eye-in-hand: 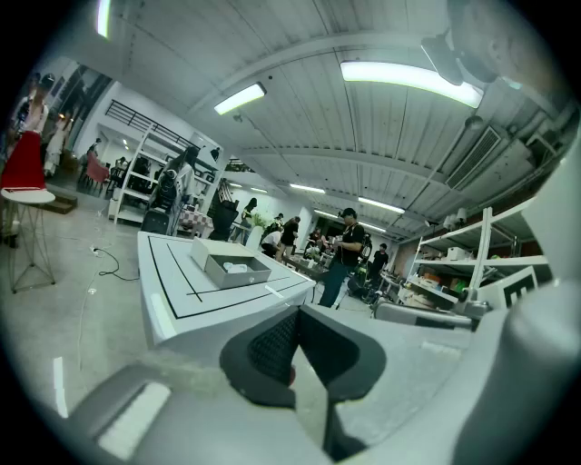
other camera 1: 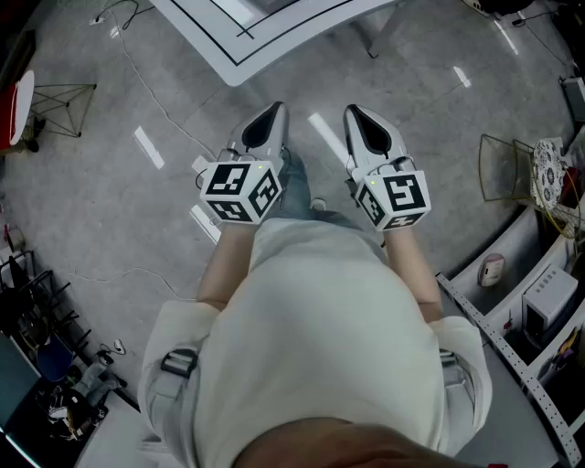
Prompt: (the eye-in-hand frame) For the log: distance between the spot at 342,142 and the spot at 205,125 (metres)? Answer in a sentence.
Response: The spot at 205,125 lies at a distance from the spot at 342,142 of about 3.33 metres.

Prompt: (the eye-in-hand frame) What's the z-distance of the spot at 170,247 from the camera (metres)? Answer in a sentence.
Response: In camera coordinates, the spot at 170,247 has a depth of 0.47 metres.

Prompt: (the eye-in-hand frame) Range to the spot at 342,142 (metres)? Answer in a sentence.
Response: Seen from the camera, the spot at 342,142 lies at a depth of 2.14 metres.

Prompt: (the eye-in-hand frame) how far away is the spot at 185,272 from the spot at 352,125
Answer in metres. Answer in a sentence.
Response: Going straight from the spot at 352,125 to the spot at 185,272 covers 2.57 metres.

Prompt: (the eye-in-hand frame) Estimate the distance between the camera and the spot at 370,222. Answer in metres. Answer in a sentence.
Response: From the lens, the spot at 370,222 is about 4.54 metres away.

